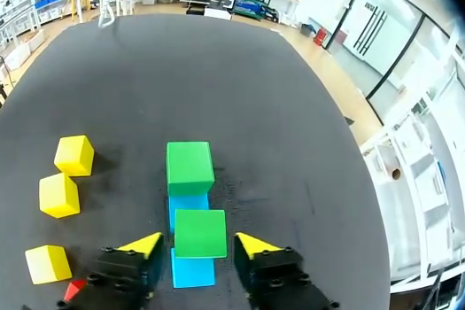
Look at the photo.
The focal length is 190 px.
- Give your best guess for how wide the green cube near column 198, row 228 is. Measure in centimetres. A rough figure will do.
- 3 centimetres.
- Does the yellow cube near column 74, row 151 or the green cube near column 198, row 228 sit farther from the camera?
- The yellow cube.
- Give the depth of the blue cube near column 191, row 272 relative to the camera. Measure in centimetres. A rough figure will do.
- 12 centimetres.
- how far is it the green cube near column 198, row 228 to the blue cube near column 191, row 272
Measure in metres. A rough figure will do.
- 0.04 metres.
